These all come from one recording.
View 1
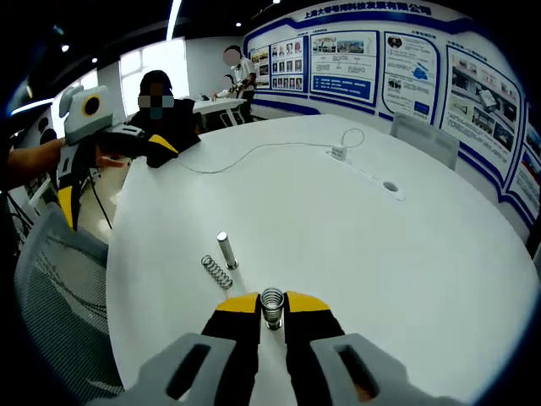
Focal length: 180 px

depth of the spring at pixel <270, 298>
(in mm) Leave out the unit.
113
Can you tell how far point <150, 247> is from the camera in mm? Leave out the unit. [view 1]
235
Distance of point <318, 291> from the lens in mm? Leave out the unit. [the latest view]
188
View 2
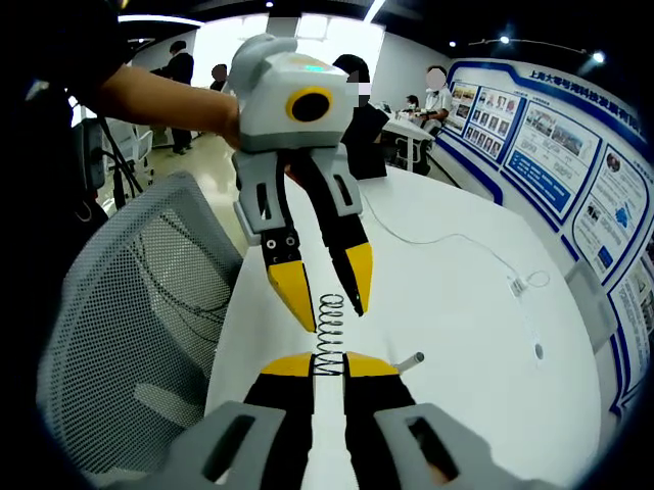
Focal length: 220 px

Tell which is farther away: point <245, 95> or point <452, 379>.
point <452, 379>
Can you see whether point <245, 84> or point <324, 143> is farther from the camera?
point <324, 143>
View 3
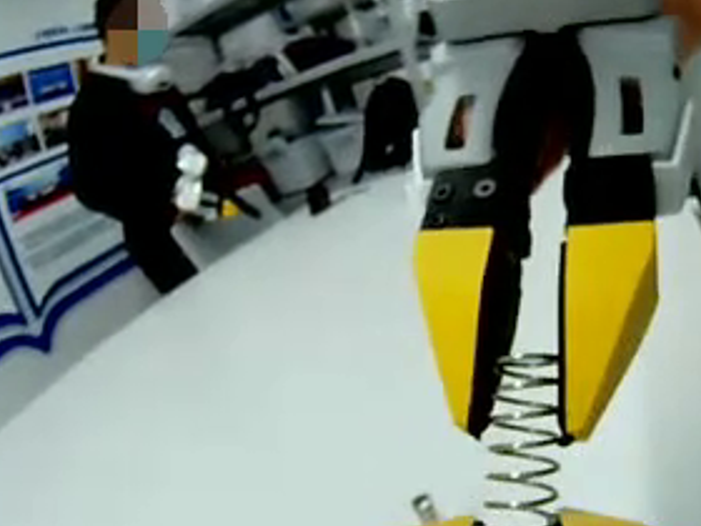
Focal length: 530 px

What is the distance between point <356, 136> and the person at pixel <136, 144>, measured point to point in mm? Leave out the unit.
1341
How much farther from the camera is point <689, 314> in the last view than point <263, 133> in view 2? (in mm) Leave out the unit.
308
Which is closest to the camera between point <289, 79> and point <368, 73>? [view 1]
point <368, 73>
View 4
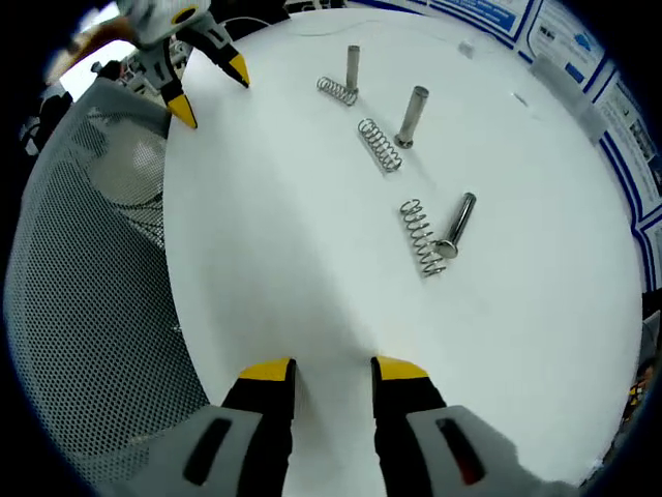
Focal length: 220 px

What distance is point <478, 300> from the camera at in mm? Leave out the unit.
129
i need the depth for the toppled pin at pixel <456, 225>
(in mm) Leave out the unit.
133
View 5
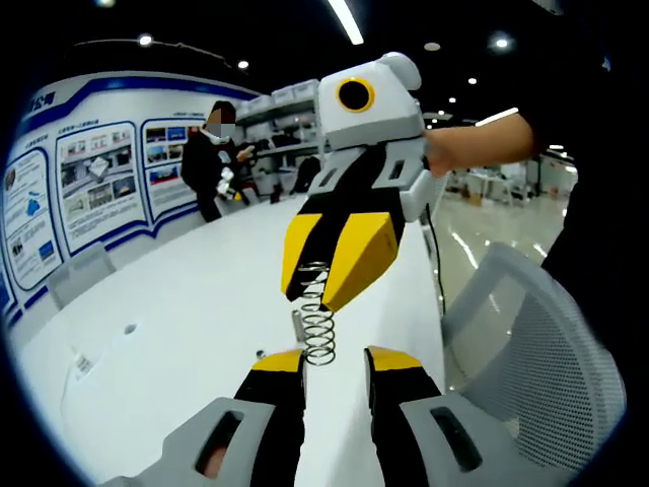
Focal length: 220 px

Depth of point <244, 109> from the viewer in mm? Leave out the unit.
2306
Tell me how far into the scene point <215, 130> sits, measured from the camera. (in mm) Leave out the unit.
1263
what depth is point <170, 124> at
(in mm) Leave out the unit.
1595
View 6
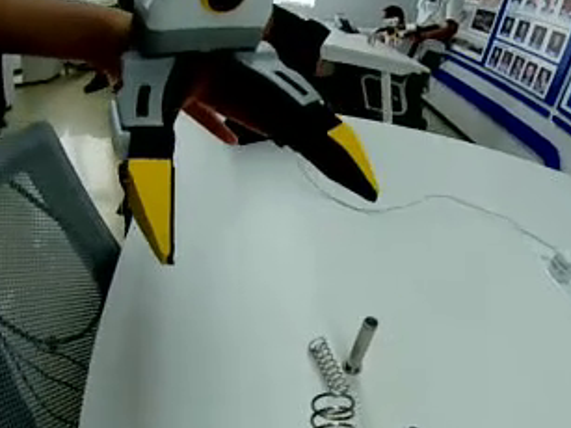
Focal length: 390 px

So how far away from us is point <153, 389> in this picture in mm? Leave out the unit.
264
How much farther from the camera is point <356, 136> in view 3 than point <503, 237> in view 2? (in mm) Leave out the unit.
2041
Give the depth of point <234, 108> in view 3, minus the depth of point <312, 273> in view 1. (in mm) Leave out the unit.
2308
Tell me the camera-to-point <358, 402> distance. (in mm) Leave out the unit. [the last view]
276
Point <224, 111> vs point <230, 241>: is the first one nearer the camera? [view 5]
no
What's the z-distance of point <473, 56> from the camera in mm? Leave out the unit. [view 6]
3567
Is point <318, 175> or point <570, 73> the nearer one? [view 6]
point <318, 175>
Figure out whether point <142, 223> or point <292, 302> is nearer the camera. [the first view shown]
point <292, 302>
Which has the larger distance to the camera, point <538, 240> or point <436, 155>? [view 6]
point <436, 155>
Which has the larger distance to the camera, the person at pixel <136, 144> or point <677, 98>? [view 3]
person at pixel <136, 144>
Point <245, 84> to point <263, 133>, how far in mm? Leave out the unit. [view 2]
37
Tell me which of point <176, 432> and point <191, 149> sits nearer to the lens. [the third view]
point <176, 432>
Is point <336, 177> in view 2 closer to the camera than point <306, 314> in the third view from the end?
no
